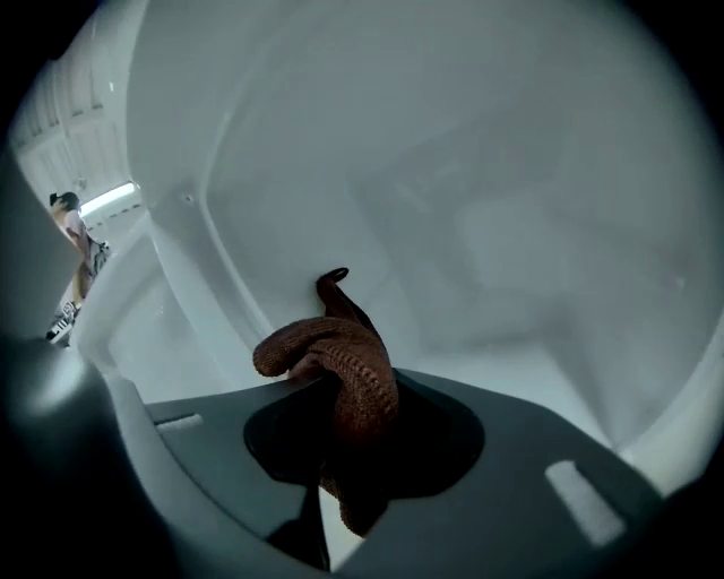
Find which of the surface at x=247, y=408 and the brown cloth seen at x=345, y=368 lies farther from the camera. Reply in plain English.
When the surface at x=247, y=408 and the brown cloth seen at x=345, y=368 are compared by camera distance, the farther is the brown cloth seen at x=345, y=368.

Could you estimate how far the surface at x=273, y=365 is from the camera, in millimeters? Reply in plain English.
From where the picture was taken, the surface at x=273, y=365 is about 89 mm away.

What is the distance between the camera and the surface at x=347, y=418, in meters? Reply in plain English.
The camera is separated from the surface at x=347, y=418 by 0.076 m.

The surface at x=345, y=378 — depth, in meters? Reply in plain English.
The surface at x=345, y=378 is at a depth of 0.078 m.

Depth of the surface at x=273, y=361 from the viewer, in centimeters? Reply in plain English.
The camera sees the surface at x=273, y=361 at a depth of 8.9 cm.

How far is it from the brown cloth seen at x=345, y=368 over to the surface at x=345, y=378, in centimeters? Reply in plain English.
The distance separating the brown cloth seen at x=345, y=368 and the surface at x=345, y=378 is roughly 0.6 cm.

